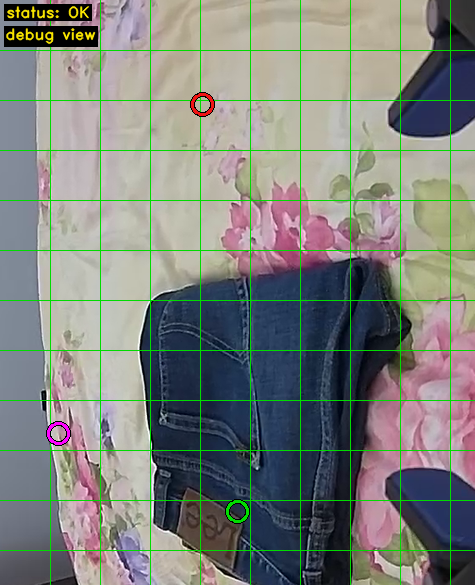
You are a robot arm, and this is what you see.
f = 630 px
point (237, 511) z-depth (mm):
516
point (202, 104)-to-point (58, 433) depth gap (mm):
542
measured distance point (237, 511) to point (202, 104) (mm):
358
